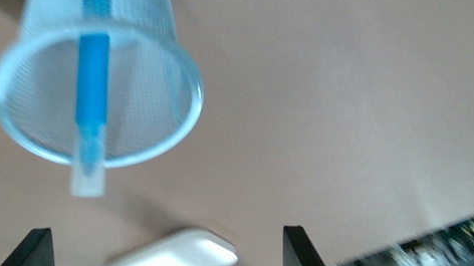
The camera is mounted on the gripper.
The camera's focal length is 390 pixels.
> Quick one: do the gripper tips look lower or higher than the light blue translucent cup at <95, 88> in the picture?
Lower
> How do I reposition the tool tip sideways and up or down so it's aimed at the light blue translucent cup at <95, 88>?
Left by 3.6 cm, up by 5.8 cm
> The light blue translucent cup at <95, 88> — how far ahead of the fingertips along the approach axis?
2.9 cm
